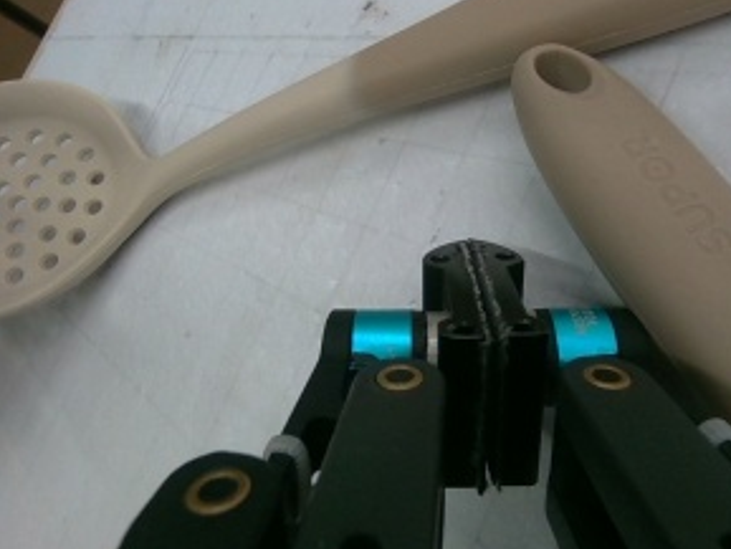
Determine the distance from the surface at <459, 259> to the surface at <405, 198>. Around 1.8 inches.
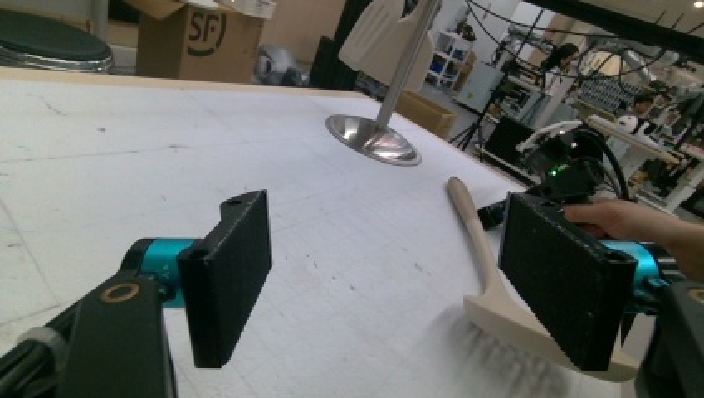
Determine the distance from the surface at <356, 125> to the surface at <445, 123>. Around 75.7 inches.
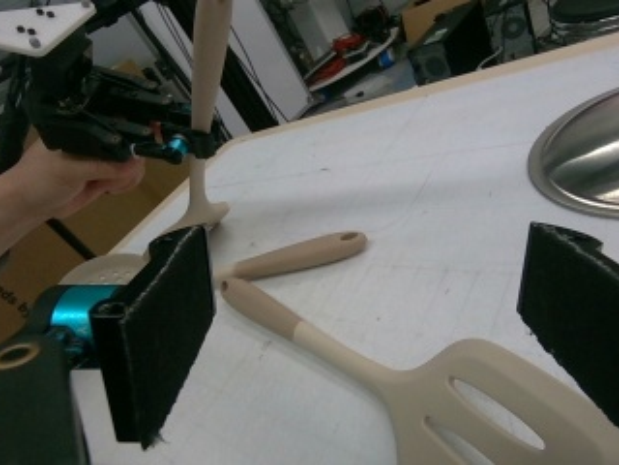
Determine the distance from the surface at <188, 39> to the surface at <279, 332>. Around 57.9 inches.
